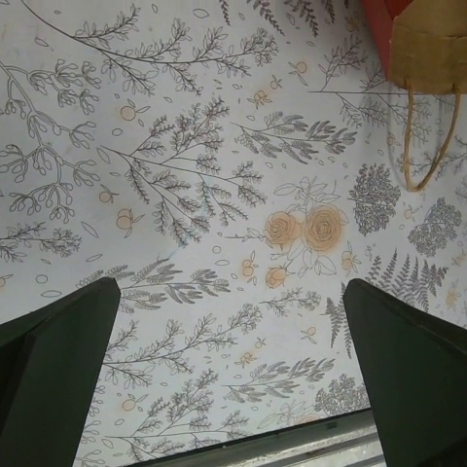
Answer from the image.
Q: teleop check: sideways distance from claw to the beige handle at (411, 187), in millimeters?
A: Right: 158 mm.
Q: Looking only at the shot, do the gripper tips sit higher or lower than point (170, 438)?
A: Higher.
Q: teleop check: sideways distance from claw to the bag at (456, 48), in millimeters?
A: Right: 198 mm.
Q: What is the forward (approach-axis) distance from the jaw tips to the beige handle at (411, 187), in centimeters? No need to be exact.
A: 17 cm.
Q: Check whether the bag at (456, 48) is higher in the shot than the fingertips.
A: Yes.
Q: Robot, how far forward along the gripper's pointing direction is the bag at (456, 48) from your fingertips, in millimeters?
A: 262 mm.
